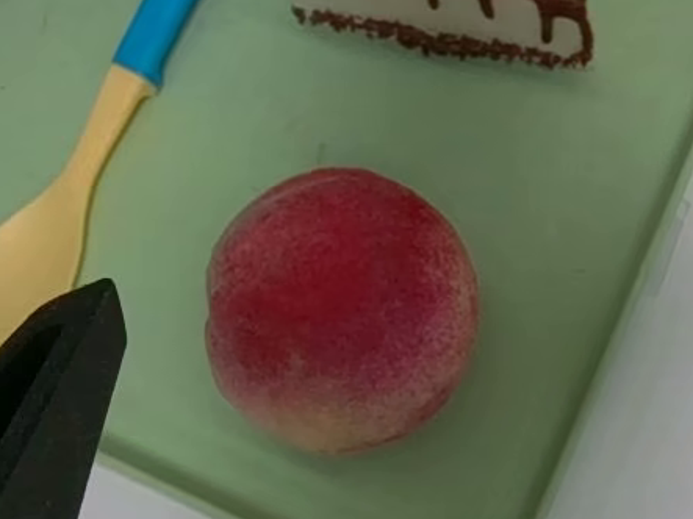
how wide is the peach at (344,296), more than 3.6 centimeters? yep
